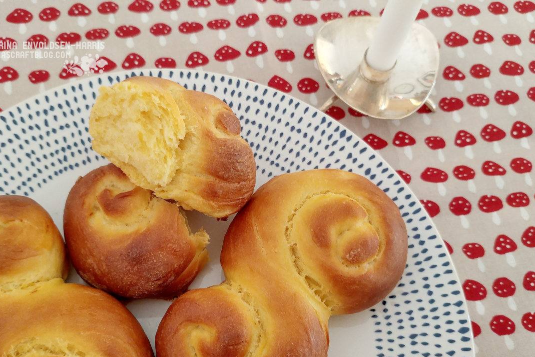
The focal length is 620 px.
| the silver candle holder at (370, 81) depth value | 377 mm. |
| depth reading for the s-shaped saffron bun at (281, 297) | 283 mm. |
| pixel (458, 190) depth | 371 mm. |
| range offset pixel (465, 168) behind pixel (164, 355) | 93 mm. |
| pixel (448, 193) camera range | 370 mm. |
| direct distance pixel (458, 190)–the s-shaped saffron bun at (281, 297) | 152 mm. |
